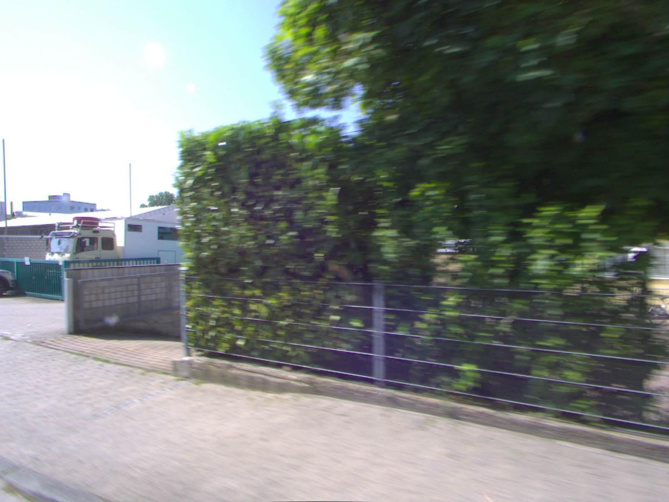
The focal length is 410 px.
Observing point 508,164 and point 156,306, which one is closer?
point 508,164

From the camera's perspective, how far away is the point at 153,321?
9120 millimetres

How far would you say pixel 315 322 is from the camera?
400 cm

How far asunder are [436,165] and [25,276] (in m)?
19.6

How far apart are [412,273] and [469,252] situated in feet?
1.75

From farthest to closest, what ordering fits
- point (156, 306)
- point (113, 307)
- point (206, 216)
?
point (156, 306) > point (113, 307) > point (206, 216)

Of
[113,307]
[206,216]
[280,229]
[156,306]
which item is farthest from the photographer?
[156,306]

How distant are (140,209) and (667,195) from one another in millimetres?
33610

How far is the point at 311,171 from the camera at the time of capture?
374 cm

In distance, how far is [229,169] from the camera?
430 centimetres

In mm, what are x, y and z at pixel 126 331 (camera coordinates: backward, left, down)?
(-8524, 4434, 1640)

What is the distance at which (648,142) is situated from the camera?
302 cm

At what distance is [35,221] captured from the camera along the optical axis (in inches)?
1371

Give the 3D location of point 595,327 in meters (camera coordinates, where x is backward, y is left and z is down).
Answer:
(-2.93, -1.81, 0.51)

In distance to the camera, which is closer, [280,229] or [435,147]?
[435,147]

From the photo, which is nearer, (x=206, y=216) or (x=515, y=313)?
(x=515, y=313)

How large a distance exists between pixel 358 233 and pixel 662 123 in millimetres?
2350

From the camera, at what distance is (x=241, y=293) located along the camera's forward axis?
4498 mm

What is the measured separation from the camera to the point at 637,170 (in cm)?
308

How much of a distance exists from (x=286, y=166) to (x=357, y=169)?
715mm

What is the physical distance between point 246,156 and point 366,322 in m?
1.95

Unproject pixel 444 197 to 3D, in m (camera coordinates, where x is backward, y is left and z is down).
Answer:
(-3.80, -0.99, -0.47)

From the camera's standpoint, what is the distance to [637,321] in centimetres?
326
